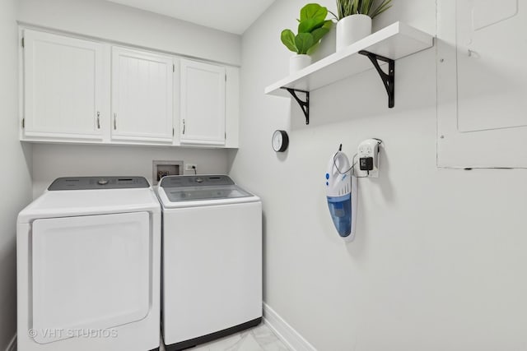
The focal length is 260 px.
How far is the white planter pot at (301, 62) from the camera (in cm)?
150.9
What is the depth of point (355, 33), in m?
1.139
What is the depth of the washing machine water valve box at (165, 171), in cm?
252.1
